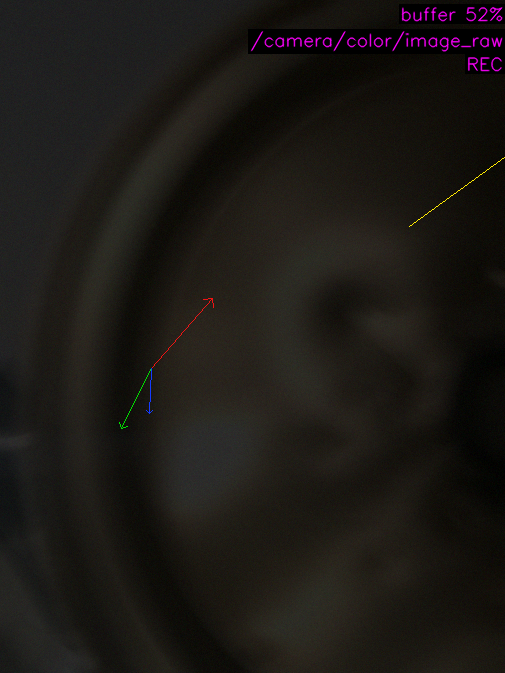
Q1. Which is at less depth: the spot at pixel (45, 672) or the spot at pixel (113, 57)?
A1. spot at pixel (113, 57)

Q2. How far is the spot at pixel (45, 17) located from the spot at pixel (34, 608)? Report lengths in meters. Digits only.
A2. 2.45

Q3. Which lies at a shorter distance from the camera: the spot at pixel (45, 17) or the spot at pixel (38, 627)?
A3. spot at pixel (45, 17)

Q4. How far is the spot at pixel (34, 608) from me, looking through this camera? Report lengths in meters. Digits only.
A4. 2.45

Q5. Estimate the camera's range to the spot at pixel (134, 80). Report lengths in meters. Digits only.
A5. 0.32

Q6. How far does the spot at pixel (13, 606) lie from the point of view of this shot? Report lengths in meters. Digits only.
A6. 2.33

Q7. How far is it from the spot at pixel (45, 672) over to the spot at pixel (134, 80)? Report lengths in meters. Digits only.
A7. 2.34

